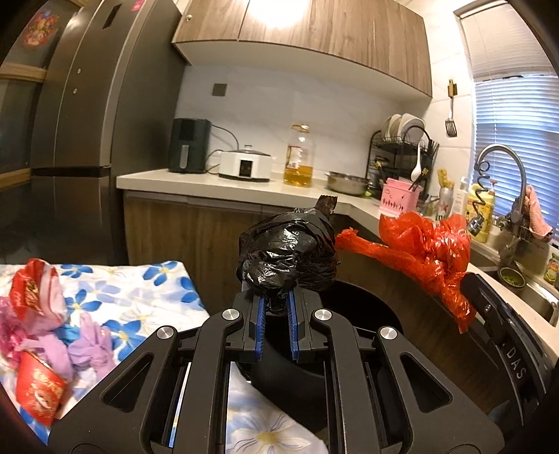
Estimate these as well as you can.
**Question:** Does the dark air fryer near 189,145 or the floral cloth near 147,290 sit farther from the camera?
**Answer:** The dark air fryer.

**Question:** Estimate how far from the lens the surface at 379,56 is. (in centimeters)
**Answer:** About 79.4 centimeters.

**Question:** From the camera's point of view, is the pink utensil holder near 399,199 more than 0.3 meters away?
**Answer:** Yes.

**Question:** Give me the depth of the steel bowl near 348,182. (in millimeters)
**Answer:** About 1100 millimeters.

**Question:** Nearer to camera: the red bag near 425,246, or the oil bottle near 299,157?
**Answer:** The red bag.

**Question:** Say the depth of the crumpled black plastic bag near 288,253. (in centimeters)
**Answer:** About 10.2 centimeters.

